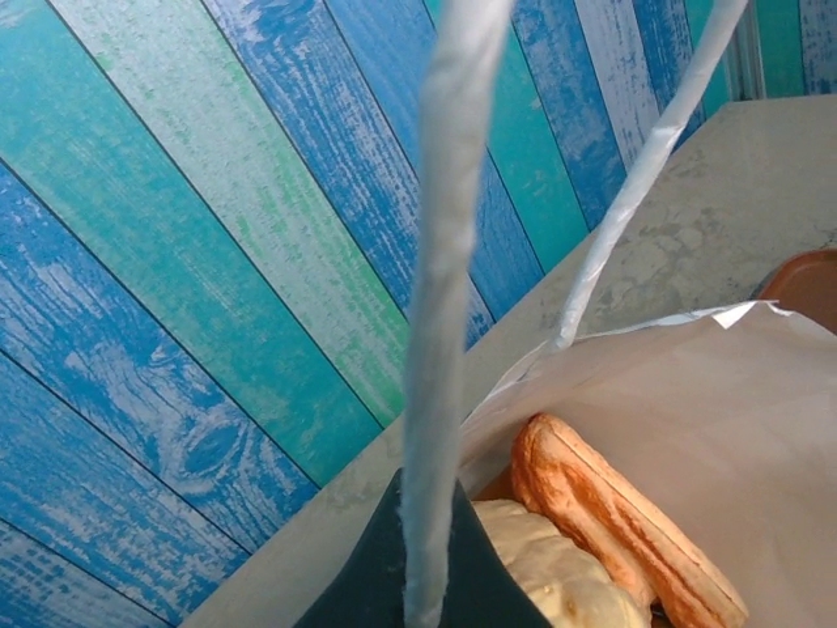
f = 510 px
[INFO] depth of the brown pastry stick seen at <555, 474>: 0.190 m
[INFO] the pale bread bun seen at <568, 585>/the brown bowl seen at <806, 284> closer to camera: the pale bread bun
